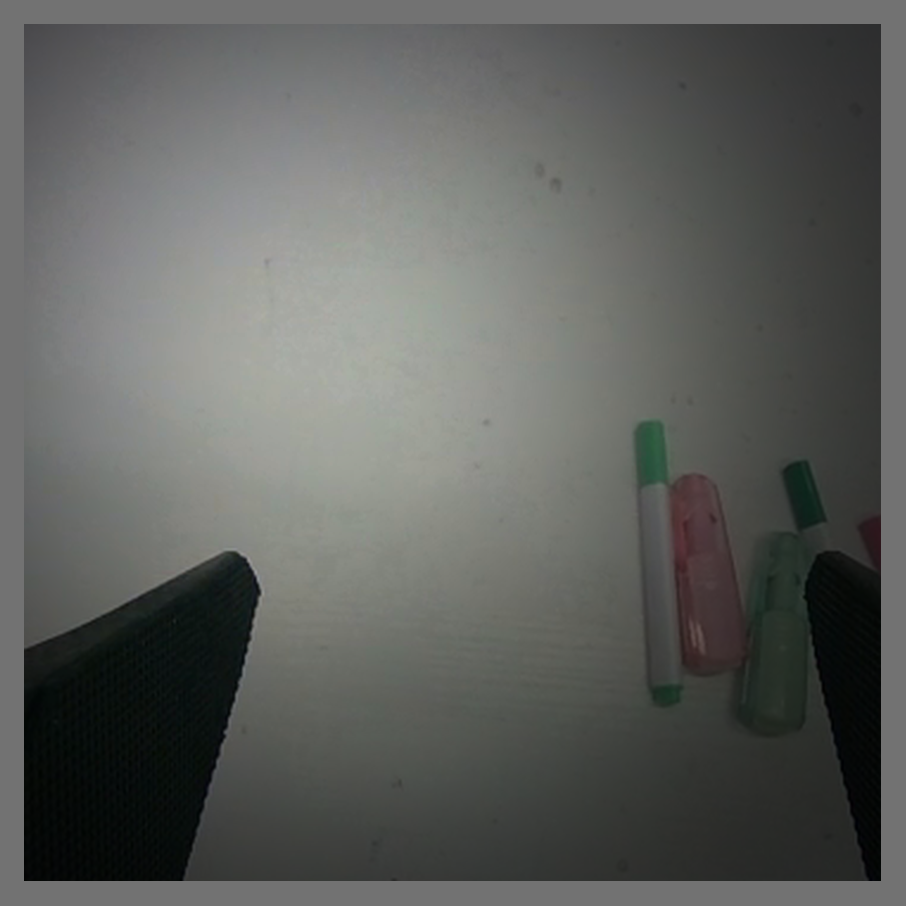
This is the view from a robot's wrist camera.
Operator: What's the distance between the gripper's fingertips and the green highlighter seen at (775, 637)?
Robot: 26.2cm.
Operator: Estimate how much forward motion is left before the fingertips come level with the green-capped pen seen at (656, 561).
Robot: 15.1cm.
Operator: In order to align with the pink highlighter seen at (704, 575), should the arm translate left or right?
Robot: Right.
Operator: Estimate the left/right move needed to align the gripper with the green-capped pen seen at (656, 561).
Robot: 4.6cm right.
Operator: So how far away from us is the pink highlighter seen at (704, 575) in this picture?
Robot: 39.1cm.
